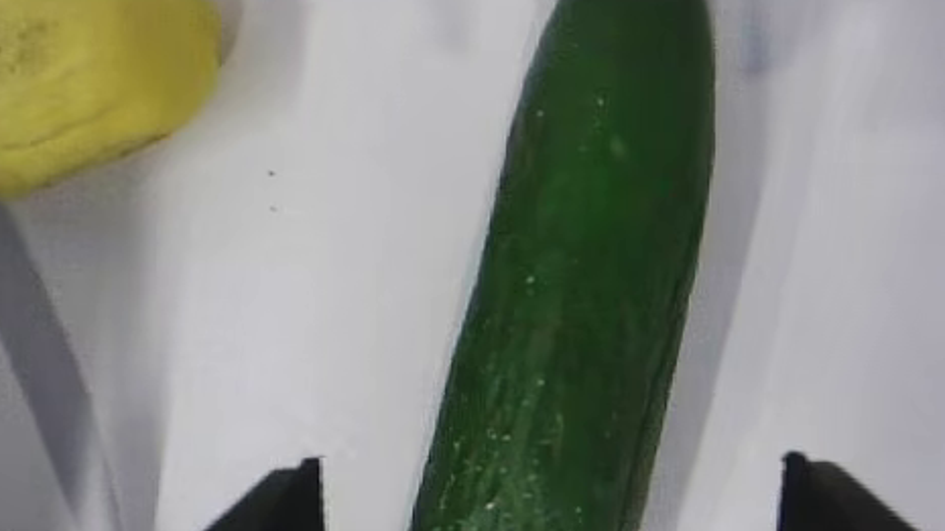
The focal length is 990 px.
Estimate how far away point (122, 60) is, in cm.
18.5
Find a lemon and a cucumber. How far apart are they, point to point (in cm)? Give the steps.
Lemon: pixel (59, 43), depth ≈ 17.8 cm
Cucumber: pixel (535, 483), depth ≈ 18.9 cm
Difference in the image plane ≈ 11.6 cm
Depth difference = 18.9 − 17.8 = 1.1 cm
Total distance = √(difference in the image plane² + depth difference²) = √(11.6² + 1.1²) = 11.7 cm
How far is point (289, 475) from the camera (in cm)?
11.2
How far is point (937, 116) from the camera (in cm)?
20.6
